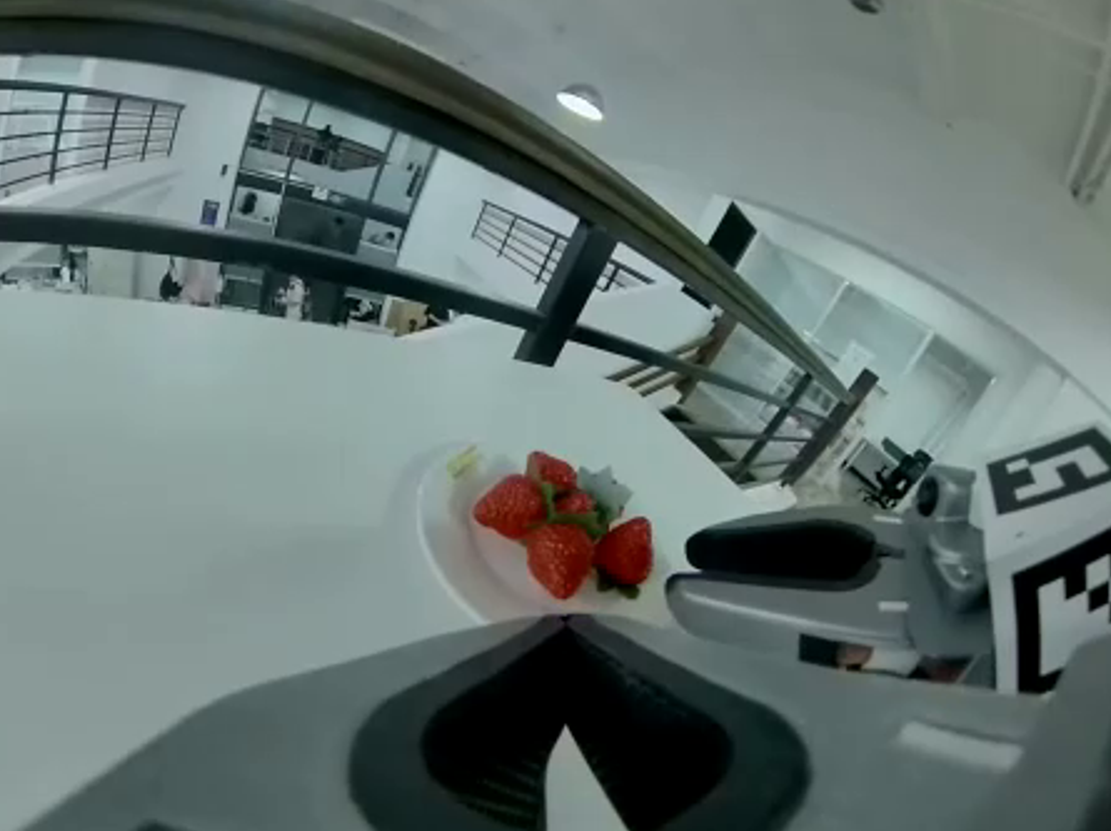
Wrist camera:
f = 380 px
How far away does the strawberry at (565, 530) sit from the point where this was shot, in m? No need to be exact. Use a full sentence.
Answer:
From the lens, the strawberry at (565, 530) is about 0.18 m away.
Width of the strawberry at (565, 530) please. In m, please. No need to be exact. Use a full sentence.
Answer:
Width-wise, the strawberry at (565, 530) comes in at 0.03 m.
